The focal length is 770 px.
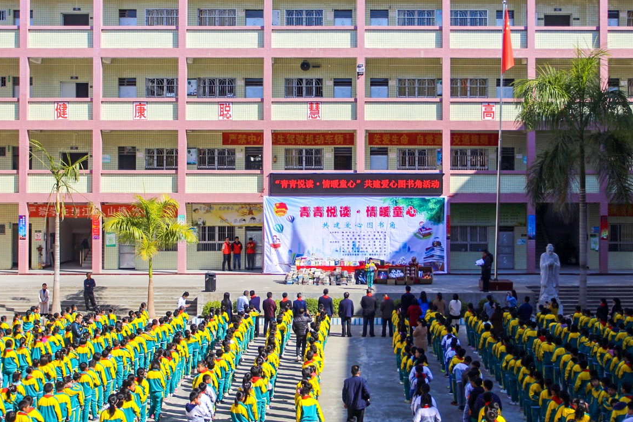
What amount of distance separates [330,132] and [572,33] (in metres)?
10.9

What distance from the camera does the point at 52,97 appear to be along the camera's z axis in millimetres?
33714

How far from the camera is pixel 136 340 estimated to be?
16701mm

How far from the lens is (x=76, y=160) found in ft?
112

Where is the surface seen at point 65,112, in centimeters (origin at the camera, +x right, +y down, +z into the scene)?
(-1025, -406, 3232)

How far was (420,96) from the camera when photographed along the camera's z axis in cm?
3285

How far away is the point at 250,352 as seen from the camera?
20559 mm

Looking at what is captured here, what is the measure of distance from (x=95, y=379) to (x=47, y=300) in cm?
1281

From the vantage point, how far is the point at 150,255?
25618 mm

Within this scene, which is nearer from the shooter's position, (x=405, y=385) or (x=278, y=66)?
(x=405, y=385)

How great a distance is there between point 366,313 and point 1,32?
66.7ft

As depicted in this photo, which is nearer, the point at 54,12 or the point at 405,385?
the point at 405,385

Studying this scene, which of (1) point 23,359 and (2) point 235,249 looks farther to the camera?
(2) point 235,249

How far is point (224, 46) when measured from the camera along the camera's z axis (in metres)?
32.2

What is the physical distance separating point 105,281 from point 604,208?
20.3 m

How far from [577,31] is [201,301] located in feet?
60.7

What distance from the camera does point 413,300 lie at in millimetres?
21545

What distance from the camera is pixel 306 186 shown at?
31645 millimetres

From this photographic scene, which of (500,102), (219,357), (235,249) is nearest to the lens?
(219,357)

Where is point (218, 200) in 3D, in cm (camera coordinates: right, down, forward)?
(-400, -44, 3220)

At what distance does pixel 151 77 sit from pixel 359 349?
58.9 feet

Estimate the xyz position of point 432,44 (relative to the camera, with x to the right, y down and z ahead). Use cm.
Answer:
(481, -690, 3172)

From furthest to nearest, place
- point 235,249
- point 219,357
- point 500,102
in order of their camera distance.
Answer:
point 235,249 → point 500,102 → point 219,357
